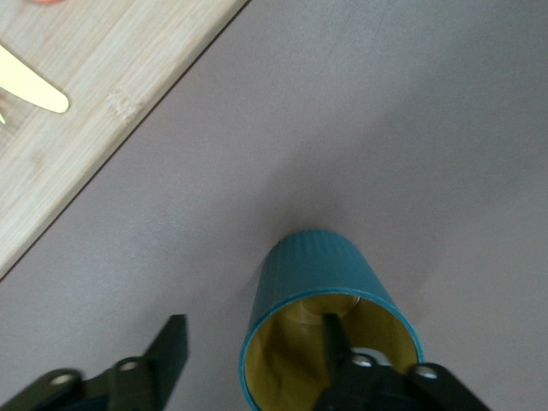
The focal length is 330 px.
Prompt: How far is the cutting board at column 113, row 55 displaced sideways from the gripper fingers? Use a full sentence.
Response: The TCP must translate sideways to align with the cutting board, by 0.085 m left.

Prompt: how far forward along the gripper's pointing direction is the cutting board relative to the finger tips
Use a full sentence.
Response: The cutting board lies ahead of the gripper tips, along the gripper axis, by 0.048 m.

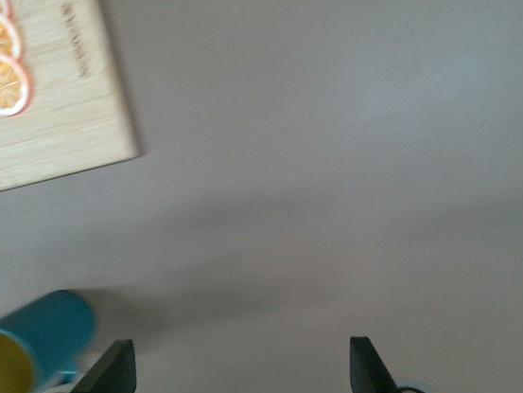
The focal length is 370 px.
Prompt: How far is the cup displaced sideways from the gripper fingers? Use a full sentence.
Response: The TCP must translate sideways to align with the cup, by 0.249 m left.

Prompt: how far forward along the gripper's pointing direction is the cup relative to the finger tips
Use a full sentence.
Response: The cup lies ahead of the gripper tips, along the gripper axis, by 0.201 m.

